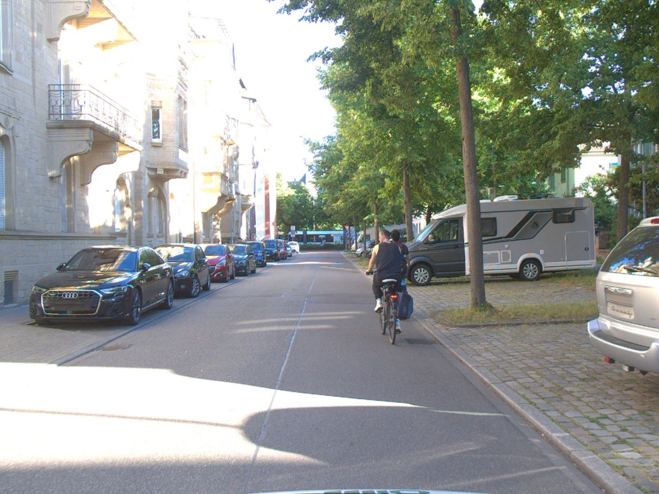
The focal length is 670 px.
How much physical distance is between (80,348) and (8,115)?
7657mm

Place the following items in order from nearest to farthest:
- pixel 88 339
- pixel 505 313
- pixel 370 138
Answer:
pixel 88 339 < pixel 505 313 < pixel 370 138

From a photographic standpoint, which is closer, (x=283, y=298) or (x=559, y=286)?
(x=283, y=298)

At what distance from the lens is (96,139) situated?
64.3 feet

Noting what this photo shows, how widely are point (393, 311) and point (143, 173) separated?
1882cm

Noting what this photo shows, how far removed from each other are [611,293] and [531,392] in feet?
4.15

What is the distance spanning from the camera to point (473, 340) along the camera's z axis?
10.3 meters

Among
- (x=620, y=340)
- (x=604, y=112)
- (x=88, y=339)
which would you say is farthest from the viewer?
(x=604, y=112)

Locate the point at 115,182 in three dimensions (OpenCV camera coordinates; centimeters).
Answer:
(-718, -206, 2249)

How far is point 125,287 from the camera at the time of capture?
1282 cm

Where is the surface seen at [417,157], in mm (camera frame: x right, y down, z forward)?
(3117, -2998, 23357)

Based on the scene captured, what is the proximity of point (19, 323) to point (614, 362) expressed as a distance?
10.8 m

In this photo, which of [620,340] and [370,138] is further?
[370,138]

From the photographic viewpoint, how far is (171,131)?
27.8 metres

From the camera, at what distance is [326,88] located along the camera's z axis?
44.2 feet

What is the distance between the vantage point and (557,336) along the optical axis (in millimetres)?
10279

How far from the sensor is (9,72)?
15749 millimetres

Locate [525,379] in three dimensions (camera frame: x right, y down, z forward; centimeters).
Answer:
(222, 143, 750)

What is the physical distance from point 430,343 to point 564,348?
2097 mm

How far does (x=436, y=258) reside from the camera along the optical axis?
72.4ft

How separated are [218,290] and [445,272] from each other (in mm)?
7497

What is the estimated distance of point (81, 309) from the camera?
12.3 meters

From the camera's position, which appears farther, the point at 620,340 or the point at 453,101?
the point at 453,101
